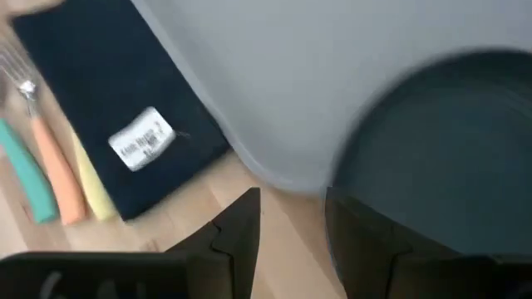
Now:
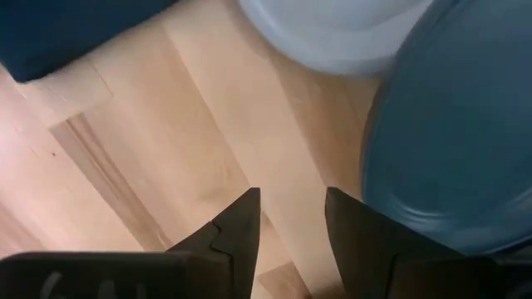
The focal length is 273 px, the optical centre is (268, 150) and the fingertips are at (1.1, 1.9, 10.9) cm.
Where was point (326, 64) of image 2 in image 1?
[308, 187]
